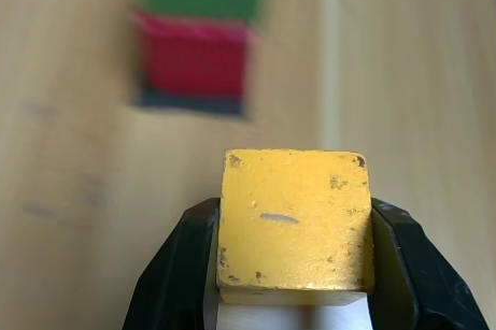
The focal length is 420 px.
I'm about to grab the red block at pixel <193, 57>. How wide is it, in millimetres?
39 millimetres
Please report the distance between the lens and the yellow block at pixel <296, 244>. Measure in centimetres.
10.7 centimetres
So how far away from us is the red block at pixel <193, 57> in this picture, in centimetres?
15.9 centimetres
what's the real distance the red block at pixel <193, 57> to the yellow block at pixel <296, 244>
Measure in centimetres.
9.0 centimetres
